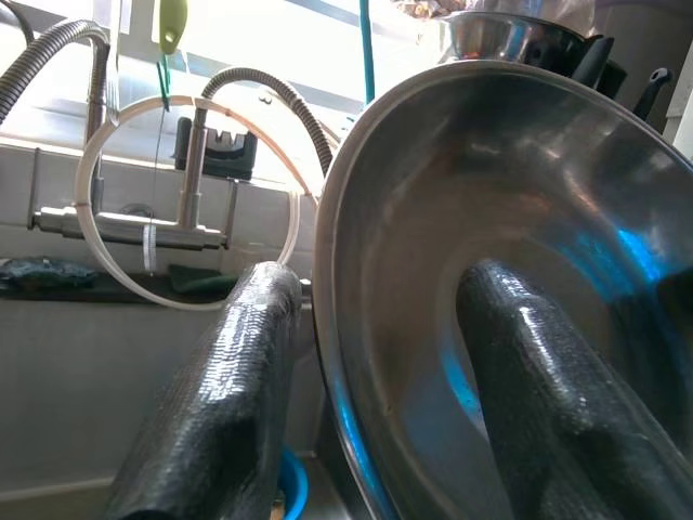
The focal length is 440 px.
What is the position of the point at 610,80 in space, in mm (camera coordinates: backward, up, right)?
(-456, 189, 280)

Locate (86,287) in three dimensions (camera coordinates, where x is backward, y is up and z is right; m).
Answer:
(-0.428, -0.031, -0.264)

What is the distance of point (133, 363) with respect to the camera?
461 millimetres

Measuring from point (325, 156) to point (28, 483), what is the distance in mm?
454

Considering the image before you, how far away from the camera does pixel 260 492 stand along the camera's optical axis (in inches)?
2.42

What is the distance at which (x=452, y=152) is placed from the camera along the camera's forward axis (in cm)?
16.8

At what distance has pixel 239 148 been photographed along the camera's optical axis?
1.697ft

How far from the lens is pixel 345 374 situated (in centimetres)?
8.5

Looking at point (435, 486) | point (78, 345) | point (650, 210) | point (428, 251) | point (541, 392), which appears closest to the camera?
point (541, 392)

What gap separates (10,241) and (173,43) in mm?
255

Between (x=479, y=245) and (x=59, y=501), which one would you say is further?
(x=59, y=501)

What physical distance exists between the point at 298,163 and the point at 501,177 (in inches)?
12.88

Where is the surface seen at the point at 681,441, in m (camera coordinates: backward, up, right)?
(-0.164, -0.071, 0.129)

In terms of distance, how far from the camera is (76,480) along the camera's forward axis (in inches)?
18.19

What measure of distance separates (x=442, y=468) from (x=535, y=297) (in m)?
0.063

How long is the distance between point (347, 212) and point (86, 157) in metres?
0.390

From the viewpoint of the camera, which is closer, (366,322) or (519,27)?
(366,322)

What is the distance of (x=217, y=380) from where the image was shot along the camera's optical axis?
0.198ft

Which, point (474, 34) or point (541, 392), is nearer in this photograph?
point (541, 392)

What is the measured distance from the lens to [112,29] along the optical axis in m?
0.392

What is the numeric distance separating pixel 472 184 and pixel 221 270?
38.6 cm

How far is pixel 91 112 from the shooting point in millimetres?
404

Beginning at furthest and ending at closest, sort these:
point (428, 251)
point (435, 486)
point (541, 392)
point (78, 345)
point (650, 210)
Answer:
point (78, 345) > point (650, 210) > point (428, 251) > point (435, 486) > point (541, 392)
